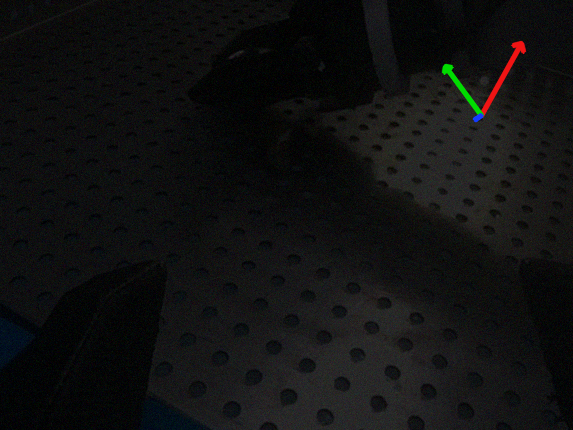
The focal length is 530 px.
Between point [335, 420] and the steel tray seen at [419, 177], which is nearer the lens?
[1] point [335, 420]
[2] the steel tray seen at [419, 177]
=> 1
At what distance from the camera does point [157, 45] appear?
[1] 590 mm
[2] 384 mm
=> 2
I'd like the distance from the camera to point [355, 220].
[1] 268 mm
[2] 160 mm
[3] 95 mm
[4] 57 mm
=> 1
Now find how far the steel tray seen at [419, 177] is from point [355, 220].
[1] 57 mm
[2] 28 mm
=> 1
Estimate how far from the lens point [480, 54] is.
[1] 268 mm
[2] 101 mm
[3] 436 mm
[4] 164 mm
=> 1
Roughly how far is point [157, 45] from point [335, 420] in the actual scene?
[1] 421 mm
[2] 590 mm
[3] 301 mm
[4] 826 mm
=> 3
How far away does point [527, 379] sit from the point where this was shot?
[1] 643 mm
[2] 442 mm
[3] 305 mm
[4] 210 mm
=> 4
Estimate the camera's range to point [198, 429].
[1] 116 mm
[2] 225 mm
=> 1
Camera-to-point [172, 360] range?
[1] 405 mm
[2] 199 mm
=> 2
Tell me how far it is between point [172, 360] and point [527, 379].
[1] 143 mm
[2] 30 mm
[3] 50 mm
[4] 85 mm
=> 1
